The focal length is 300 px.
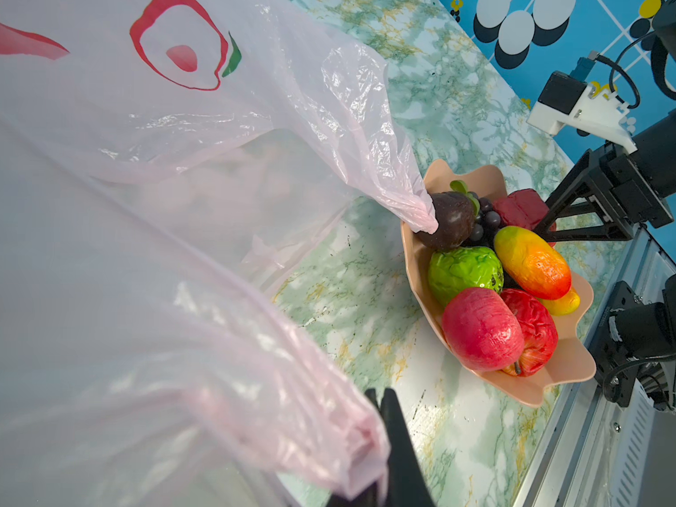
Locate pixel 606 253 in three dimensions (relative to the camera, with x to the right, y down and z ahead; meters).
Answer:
(0.475, 0.002, 0.469)

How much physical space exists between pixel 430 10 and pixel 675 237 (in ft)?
2.22

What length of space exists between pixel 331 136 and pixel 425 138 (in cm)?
29.6

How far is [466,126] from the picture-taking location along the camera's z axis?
0.47 meters

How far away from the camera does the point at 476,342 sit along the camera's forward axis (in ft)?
0.71

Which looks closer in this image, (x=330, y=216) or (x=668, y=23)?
(x=668, y=23)

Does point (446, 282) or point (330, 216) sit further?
point (330, 216)

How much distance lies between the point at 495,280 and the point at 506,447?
162 mm

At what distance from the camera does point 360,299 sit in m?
0.30

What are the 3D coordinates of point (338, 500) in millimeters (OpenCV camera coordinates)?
(1, 44, 60)

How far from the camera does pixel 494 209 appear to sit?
31.5cm

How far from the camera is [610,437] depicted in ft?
1.08

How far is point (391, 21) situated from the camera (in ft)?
1.71

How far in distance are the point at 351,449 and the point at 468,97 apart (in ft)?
1.94

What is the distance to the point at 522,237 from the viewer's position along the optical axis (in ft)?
0.88

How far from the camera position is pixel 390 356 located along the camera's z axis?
29.0 centimetres

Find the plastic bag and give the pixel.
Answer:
(117,217)

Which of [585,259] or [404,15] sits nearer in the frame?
[585,259]
